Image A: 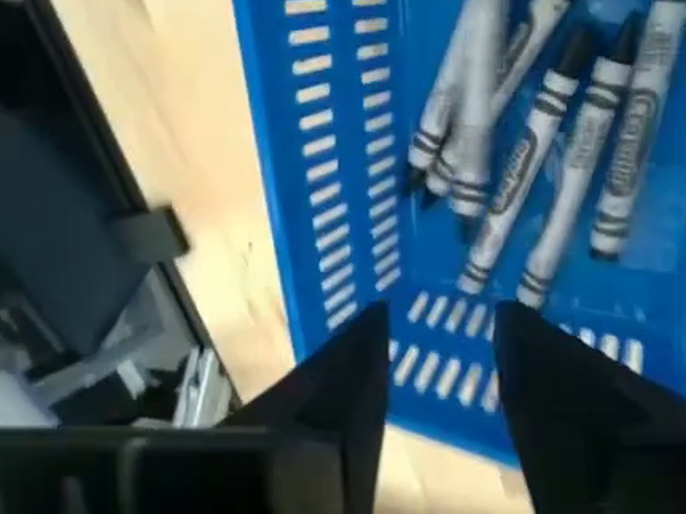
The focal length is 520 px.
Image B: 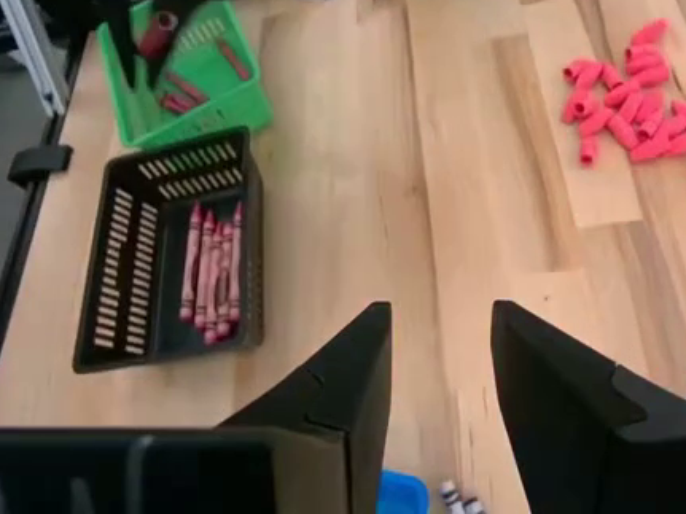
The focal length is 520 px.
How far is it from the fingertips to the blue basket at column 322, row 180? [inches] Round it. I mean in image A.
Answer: 2 inches
